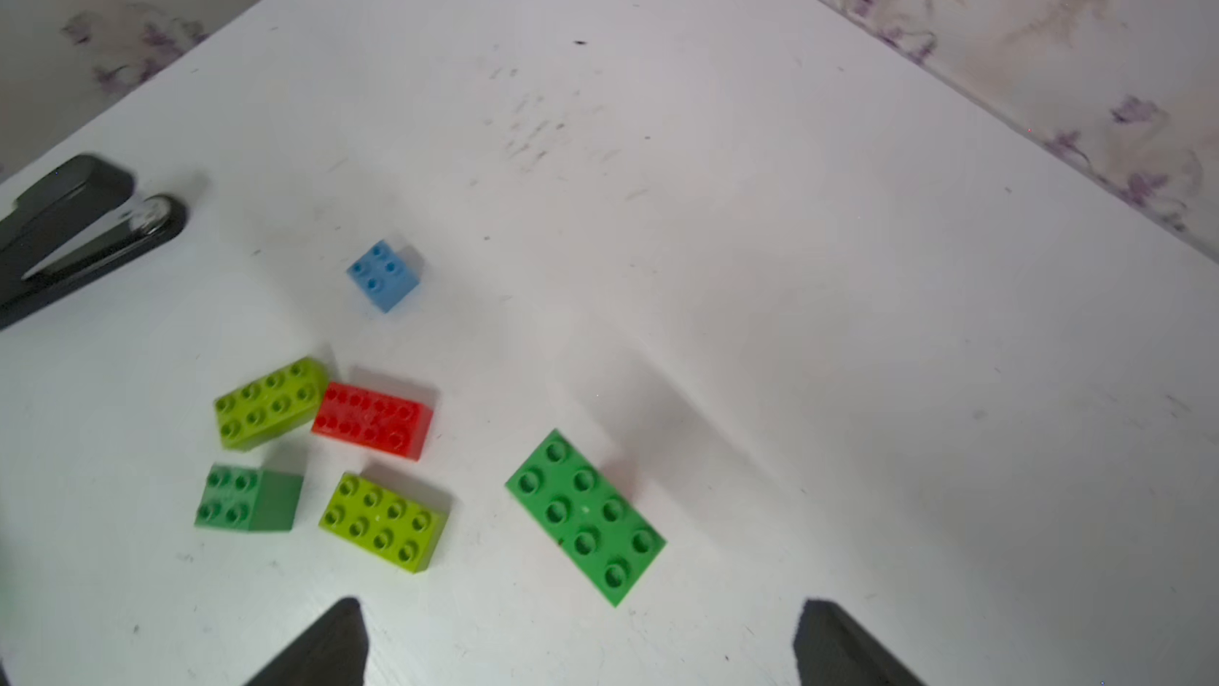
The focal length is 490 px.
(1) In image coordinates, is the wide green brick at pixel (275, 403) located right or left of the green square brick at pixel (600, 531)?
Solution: left
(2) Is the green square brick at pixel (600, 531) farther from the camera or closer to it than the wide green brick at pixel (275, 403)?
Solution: closer
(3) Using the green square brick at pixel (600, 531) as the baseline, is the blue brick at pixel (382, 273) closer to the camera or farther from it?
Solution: farther
